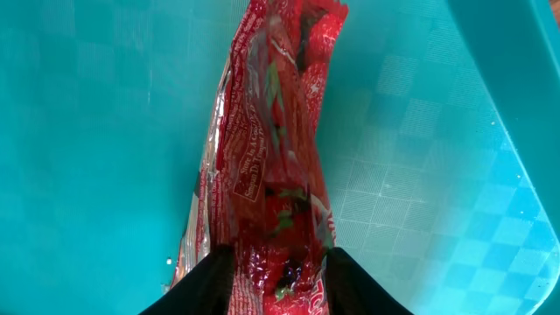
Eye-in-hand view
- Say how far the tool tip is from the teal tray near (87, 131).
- roughly 8.5 centimetres
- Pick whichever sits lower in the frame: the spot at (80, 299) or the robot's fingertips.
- the spot at (80, 299)
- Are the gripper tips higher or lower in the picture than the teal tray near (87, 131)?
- lower
